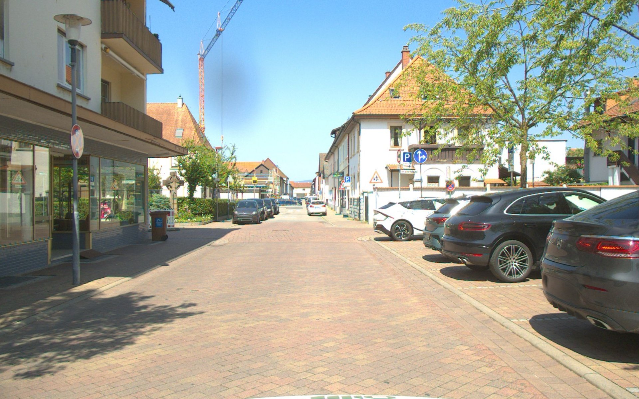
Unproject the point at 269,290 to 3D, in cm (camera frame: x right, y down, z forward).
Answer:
(-93, 150, 899)

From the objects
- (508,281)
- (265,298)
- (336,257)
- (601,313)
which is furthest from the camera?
(336,257)

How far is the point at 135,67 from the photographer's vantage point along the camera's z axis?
19.4 m

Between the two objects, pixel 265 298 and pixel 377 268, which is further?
pixel 377 268

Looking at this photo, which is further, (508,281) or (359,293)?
(508,281)

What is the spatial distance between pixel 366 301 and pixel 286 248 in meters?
8.97

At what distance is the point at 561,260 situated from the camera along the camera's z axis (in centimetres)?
553

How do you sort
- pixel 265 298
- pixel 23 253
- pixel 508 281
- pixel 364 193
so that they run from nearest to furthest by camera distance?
pixel 265 298, pixel 508 281, pixel 23 253, pixel 364 193

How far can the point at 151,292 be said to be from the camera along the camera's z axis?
30.1 ft

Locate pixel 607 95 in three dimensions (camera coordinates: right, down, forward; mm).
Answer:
(9284, -3143, 17637)

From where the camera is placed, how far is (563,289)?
542 cm

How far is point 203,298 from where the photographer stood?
843 centimetres

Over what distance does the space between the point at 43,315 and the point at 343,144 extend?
149 ft

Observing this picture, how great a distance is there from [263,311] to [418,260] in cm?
685

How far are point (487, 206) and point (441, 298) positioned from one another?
89.2 inches

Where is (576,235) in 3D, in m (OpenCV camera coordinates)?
(2.44, 0.36, 5.19)

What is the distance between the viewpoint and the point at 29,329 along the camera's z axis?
6.72 metres

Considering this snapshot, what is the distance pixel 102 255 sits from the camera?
14800 millimetres

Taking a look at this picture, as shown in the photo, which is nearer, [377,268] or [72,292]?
[72,292]

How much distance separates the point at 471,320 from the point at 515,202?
3.60m

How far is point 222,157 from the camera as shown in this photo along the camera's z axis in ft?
131

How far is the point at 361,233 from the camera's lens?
79.0 ft

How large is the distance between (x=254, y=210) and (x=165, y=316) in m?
27.3
